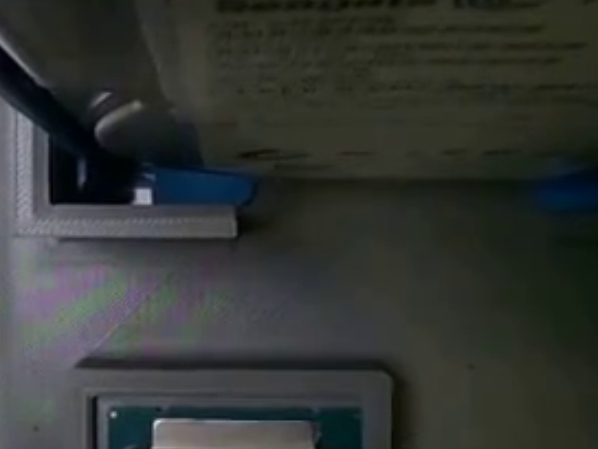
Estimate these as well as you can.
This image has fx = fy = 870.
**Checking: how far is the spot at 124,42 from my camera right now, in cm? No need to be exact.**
Roughly 6 centimetres from the viewpoint.

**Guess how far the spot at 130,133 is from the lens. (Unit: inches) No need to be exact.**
It's 4 inches away.

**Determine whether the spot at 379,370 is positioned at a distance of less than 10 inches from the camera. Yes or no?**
Yes.

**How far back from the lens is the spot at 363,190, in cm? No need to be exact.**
That's 17 centimetres.

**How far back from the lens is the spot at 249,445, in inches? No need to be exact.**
Looks like 6 inches.

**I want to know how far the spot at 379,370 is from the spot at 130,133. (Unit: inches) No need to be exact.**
The distance is about 3 inches.

